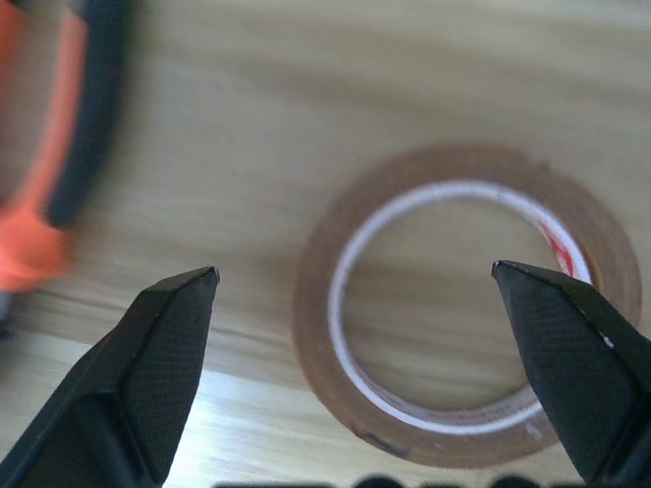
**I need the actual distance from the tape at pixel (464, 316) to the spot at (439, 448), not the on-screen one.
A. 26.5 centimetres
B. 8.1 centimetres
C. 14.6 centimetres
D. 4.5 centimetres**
D

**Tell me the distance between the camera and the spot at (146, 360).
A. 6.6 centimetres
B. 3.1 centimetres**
A

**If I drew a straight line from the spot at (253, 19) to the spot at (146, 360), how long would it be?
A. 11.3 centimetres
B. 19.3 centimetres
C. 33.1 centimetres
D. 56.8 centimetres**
A

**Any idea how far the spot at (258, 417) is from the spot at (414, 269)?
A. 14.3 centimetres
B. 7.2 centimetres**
B

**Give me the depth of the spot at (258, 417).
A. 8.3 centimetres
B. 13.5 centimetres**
B

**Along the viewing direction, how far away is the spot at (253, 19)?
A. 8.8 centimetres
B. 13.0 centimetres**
B

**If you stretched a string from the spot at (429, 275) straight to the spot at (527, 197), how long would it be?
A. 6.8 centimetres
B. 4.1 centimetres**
B

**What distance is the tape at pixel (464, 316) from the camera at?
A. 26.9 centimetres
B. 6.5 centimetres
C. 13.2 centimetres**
C

